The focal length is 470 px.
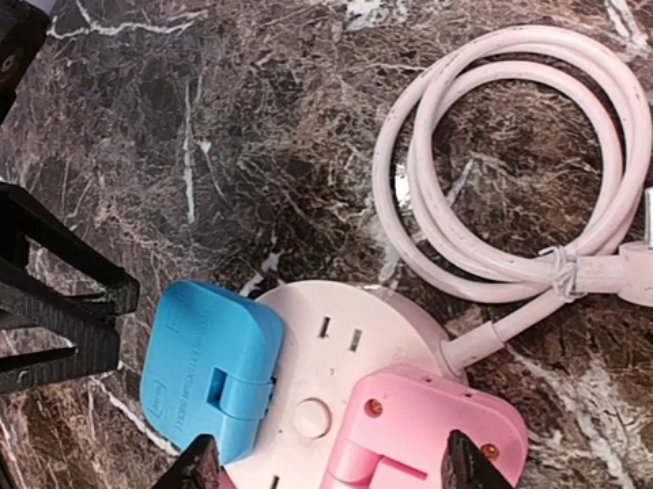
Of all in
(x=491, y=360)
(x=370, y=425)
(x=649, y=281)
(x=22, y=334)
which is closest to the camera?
(x=649, y=281)

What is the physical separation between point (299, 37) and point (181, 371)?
167 mm

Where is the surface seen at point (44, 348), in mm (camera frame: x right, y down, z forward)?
(-216, 82, 308)

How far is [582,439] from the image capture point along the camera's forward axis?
137 mm

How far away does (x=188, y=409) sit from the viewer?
0.17 meters

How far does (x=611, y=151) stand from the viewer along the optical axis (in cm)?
13.7

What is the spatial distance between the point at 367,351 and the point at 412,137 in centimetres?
8.7

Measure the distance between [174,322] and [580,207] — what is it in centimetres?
15.8

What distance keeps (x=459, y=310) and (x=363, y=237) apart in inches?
1.93

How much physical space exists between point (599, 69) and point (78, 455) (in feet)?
1.21

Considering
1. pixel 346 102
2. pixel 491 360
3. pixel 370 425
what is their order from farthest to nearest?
pixel 346 102
pixel 491 360
pixel 370 425

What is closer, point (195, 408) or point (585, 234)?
point (585, 234)

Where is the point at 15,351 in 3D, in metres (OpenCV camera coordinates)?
(-0.267, 0.095, 0.335)

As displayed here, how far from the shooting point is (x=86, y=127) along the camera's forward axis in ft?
1.02

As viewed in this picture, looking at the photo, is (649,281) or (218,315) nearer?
(649,281)

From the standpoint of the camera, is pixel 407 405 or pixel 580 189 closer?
pixel 407 405

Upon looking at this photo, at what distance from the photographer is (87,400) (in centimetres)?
27.1

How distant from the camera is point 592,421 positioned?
0.448ft

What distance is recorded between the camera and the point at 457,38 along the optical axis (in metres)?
0.18

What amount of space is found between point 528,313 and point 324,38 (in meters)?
0.16

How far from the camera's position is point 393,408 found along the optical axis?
0.417 feet

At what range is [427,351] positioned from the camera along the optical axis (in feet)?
0.46

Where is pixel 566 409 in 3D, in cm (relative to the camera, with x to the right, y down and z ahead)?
(8.4, 5.9, 14.2)
